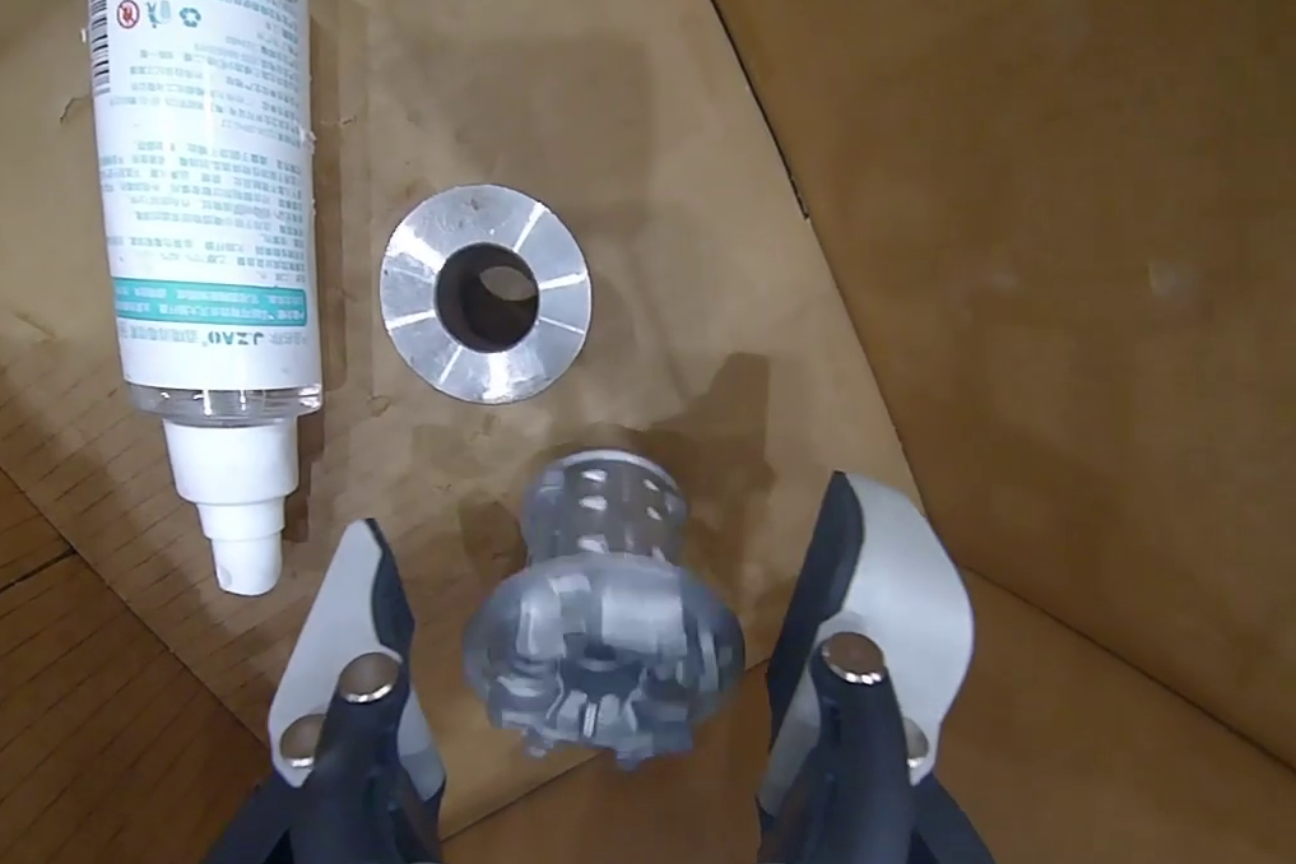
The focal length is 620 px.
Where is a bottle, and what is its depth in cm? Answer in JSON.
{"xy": [200, 23], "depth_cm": 10.1}
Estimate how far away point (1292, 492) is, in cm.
7.2
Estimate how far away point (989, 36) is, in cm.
7.7
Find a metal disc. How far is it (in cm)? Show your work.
Position in the image: (488, 342)
Edge pixels: (407, 215), (563, 371)
Span in the image = √((563 − 407)² + (371 − 215)²) = 221 px
True span ≈ 4.9 cm
Depth = focal length × true span ÷ span in the image = 620 × 4.9 ÷ 221 = 13.7 cm
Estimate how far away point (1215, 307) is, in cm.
6.9
